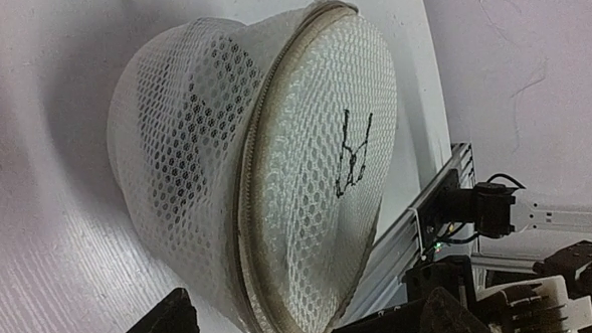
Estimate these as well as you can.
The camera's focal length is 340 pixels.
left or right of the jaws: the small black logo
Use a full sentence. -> To center on the small black logo, the arm must translate right.
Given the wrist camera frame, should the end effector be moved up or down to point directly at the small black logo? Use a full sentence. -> For pointing at the small black logo, the required shift in the wrist image is up.
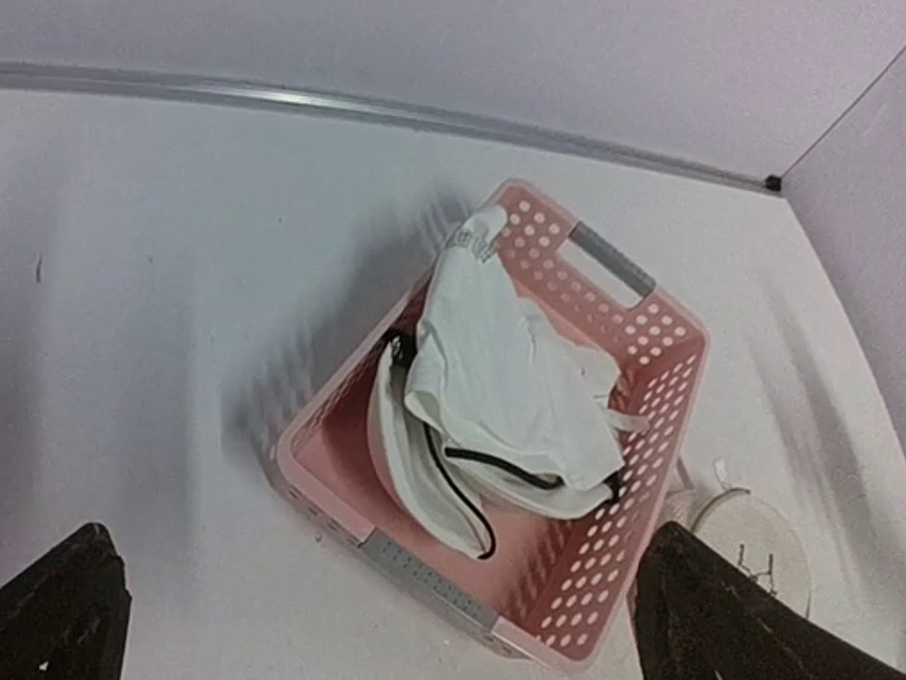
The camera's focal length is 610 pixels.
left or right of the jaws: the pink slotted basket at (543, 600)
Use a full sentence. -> To center on the pink slotted basket, the arm must translate right.
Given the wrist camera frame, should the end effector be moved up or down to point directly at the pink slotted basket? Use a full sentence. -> For pointing at the pink slotted basket, the required shift in the wrist image is down.
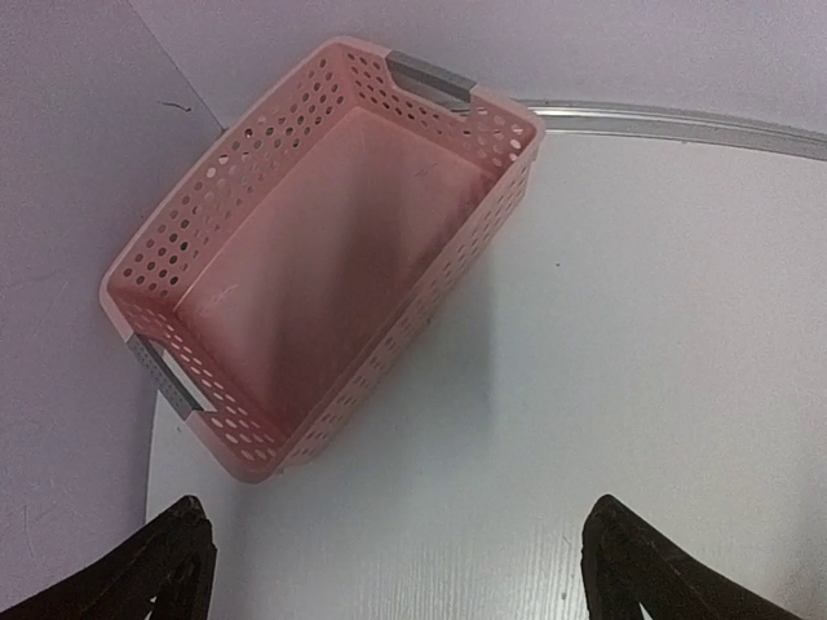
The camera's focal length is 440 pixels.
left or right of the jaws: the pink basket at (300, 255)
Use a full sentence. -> To center on the pink basket, the arm must translate left.
